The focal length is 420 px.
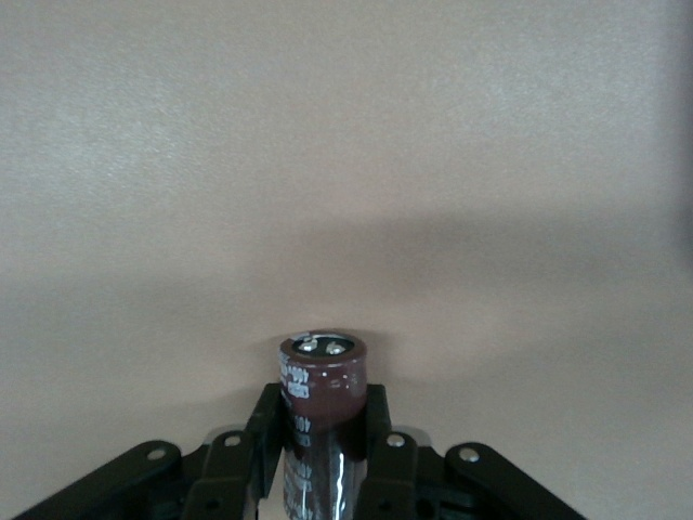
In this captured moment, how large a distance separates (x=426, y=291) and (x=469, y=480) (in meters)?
0.07

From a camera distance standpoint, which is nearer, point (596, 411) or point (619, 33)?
point (619, 33)

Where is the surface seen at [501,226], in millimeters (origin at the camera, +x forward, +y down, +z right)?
(158, -14, 57)

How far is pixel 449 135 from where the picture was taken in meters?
0.15

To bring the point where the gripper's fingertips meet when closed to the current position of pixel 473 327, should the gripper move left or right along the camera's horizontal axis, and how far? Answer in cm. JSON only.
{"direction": "right", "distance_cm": 5.9}

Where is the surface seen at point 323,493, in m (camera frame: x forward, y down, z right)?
(0.135, 0.074, -0.009)

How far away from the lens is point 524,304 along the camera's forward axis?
164mm

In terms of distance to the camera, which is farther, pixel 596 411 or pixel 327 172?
pixel 596 411

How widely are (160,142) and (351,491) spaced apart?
13.7 cm

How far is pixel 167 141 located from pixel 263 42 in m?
0.05

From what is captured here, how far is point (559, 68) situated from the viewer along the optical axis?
0.15m

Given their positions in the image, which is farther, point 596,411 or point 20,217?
point 596,411

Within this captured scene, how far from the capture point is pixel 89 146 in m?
0.15

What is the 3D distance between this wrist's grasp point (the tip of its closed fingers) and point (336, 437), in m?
0.03

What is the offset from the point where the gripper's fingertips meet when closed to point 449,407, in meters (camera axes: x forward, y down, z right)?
(0.005, -0.004, 0.051)

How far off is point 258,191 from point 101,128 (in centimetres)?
5.8

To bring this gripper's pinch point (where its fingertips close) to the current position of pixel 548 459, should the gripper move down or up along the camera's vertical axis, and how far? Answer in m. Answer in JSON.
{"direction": "down", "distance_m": 0.020}

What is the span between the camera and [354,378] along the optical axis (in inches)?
5.27

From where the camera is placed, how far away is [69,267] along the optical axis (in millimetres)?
153

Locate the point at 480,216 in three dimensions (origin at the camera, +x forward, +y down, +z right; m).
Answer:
(0.157, -0.018, 0.049)

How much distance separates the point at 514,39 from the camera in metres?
0.15

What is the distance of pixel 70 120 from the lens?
0.476ft

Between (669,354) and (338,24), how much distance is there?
18.2 cm

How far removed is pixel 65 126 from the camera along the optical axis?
0.14 m

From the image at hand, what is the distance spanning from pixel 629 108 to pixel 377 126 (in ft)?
0.31
